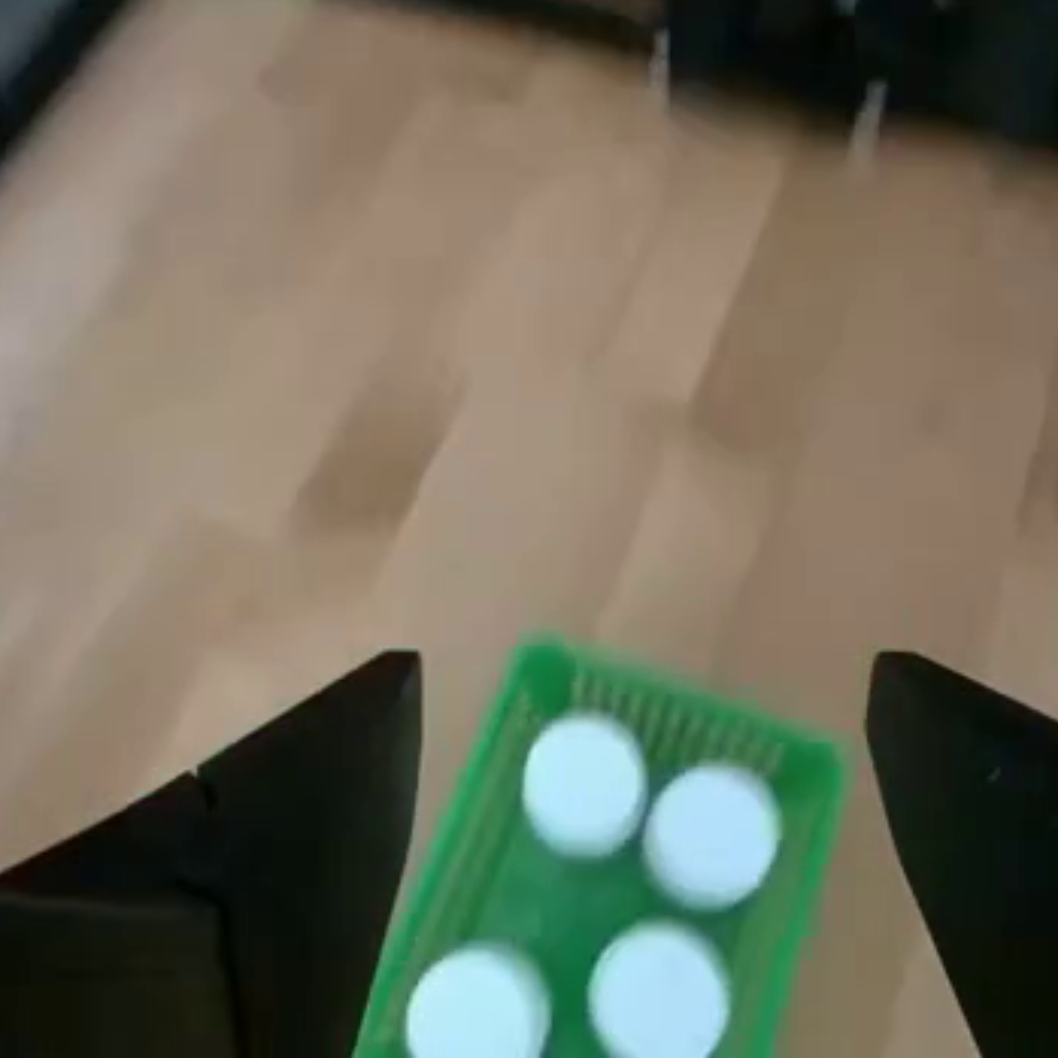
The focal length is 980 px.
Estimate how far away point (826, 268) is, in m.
0.455
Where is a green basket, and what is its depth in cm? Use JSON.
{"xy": [538, 901], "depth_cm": 34.9}
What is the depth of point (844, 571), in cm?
39.3
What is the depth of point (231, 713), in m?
0.387
